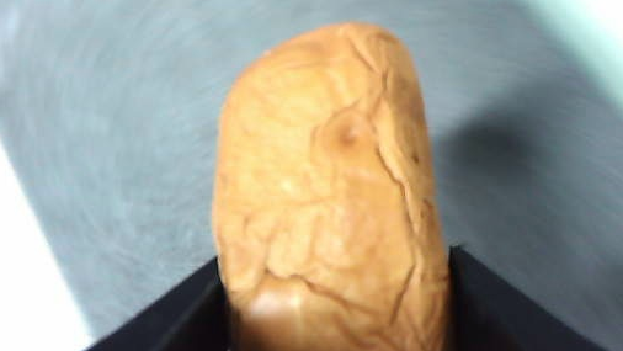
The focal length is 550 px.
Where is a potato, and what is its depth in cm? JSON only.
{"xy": [334, 259], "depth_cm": 9.9}
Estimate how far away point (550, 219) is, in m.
0.20
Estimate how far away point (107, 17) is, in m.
0.26
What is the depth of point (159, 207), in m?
0.23
